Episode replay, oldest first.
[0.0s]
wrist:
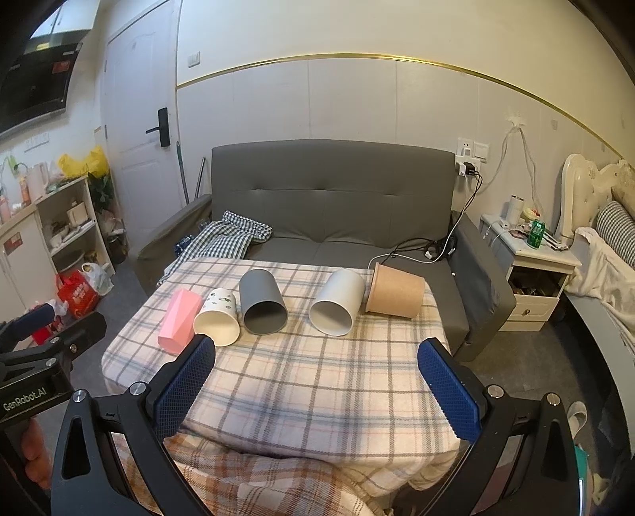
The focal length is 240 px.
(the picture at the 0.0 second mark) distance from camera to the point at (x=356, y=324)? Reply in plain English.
Maybe 40.0 centimeters.
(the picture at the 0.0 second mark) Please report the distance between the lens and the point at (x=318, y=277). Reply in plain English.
It's roughly 51.6 centimeters from the lens.
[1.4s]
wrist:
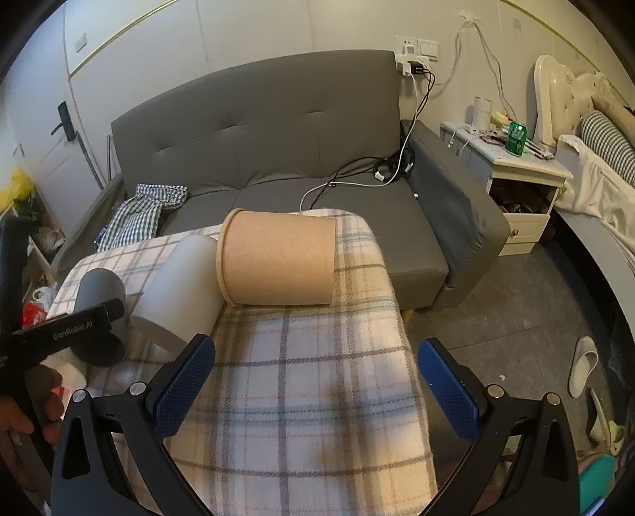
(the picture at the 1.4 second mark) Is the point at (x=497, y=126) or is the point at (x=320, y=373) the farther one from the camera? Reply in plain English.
The point at (x=497, y=126) is further away.
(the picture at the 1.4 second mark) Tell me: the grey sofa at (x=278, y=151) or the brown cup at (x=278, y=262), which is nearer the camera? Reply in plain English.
The brown cup is nearer.
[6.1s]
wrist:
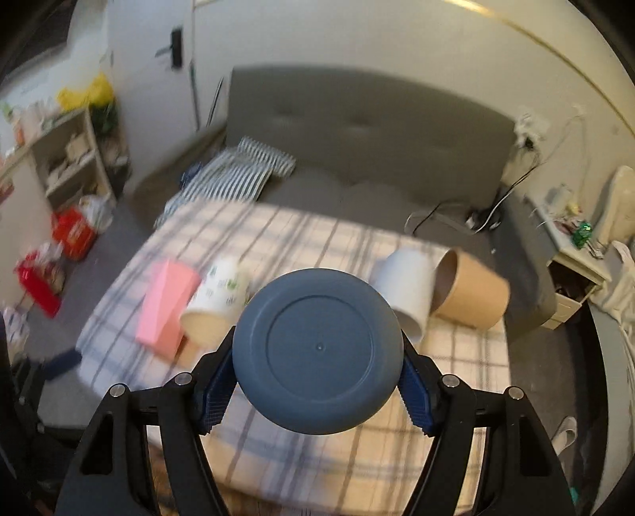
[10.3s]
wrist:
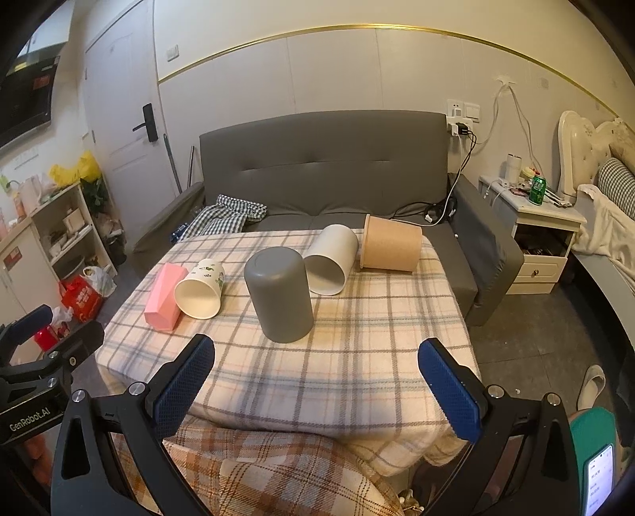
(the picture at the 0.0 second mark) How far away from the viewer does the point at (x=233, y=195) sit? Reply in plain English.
I'd estimate 112.1 centimeters.
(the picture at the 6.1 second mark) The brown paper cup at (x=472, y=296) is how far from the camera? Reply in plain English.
The brown paper cup at (x=472, y=296) sits about 23.6 centimeters away.
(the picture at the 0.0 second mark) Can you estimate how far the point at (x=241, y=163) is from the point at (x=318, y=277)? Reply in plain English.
Best guess: 82.7 centimeters.
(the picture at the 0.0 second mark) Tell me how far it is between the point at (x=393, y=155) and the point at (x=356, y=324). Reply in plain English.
Roughly 78.9 centimeters in a straight line.
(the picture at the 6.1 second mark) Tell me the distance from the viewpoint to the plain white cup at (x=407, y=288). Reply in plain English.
Estimated at 23.6 centimeters.
